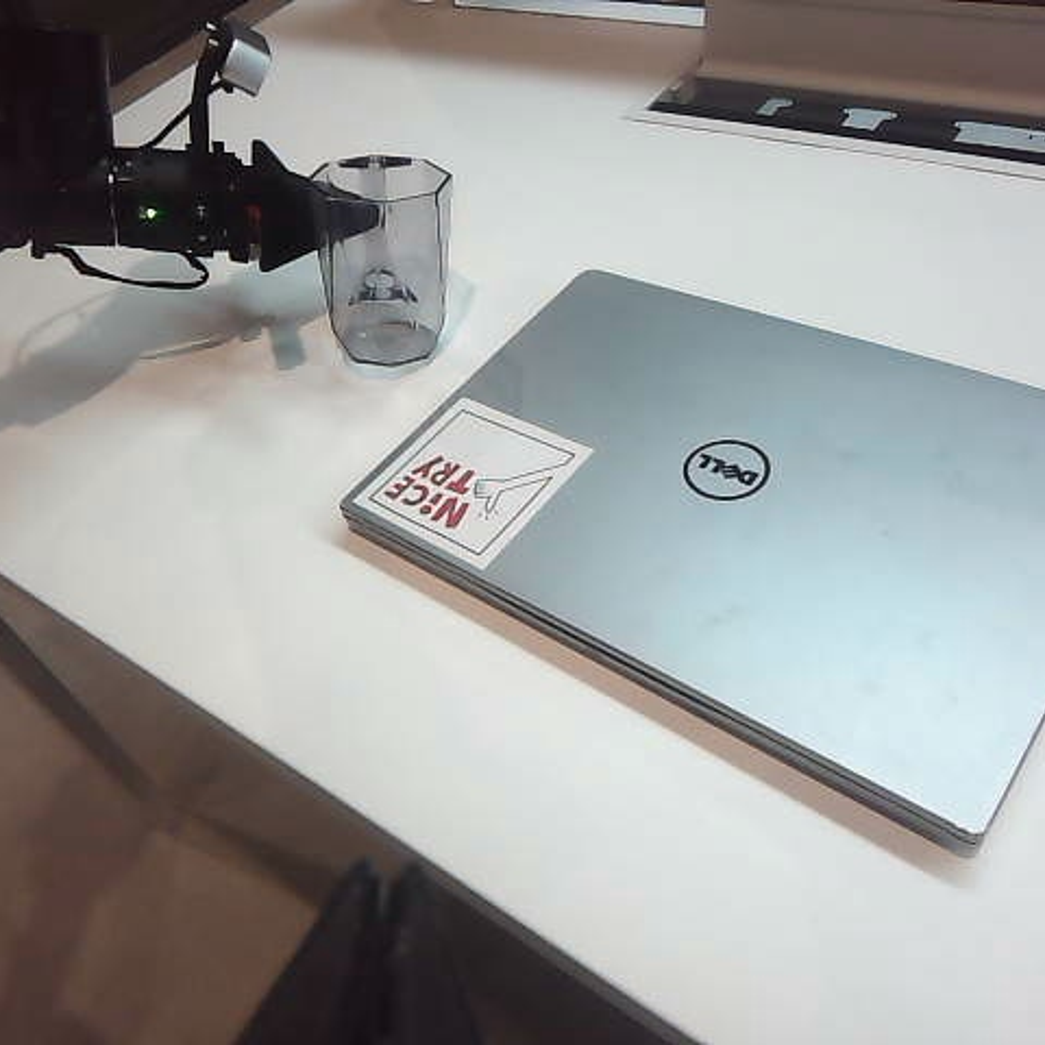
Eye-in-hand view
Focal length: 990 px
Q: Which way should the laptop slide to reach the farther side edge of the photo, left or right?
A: left
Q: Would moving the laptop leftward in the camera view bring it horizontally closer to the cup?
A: yes
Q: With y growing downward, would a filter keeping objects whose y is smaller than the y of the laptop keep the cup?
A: yes
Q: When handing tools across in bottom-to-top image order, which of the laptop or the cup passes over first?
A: the laptop
